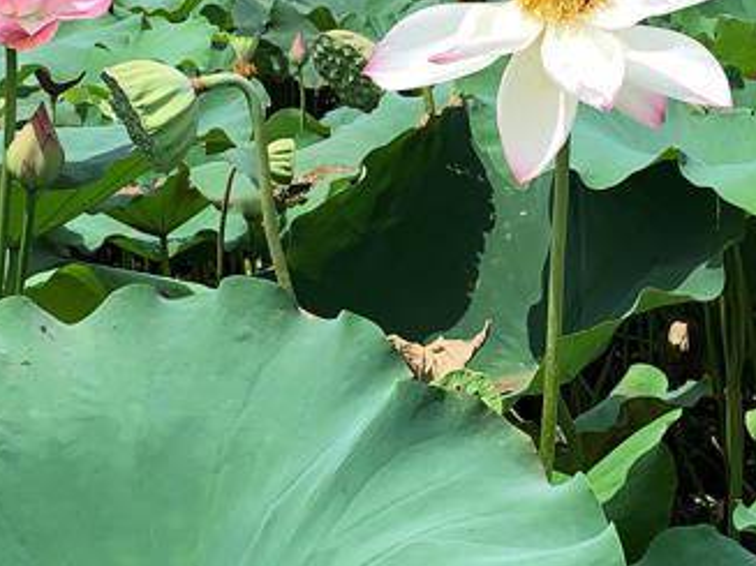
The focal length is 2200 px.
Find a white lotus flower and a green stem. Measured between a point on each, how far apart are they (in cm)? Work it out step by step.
White lotus flower: pixel (562, 5), depth ≈ 126.5 cm
Green stem: pixel (556, 310), depth ≈ 132.9 cm
Difference in the image plane ≈ 18.2 cm
Depth difference = 132.9 - 126.5 = 6.4 cm
Distance = sqrt(difference in the image plane^2 + depth difference^2) = sqrt(18.2^2 + 6.4^2) = 19.3 cm
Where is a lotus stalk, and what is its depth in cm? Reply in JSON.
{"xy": [262, 167], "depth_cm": 143.2}
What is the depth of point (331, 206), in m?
1.672
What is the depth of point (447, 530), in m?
1.209
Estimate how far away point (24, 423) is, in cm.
124.4
